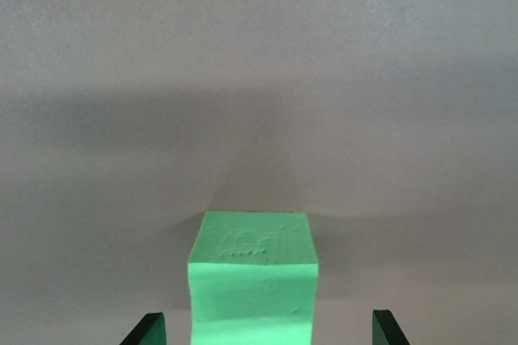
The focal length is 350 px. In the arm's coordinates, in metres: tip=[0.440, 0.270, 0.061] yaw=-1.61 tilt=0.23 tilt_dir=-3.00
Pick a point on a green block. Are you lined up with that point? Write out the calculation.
Green block: pixel (252, 265)
Where the gripper would land: (269, 310)
Gap right in the picture ≈ -0.007 m
Gap up in the picture ≈ 0.024 m
Picture right, in the arm's axes = (cos(yaw), sin(yaw)) = (cos(-1.61), sin(-1.61)) = (-0.039, -0.999)
Picture up, in the arm's axes = (-sin(yaw), cos(yaw)) = (0.999, -0.039)
Move = gap right × picture right + gap up × picture up = -0.007 × (-0.039, -0.999) + 0.024 × (0.999, -0.039) = (0.024, 0.006) m
New position = tip + move = (0.440, 0.270) + (0.024, 0.006) = (0.464, 0.276) m
Length of the move = √(0.024² + 0.006²) = 0.025 m
Lined up (within 0.02 m)? 0.025 ≥ 0.02, so no
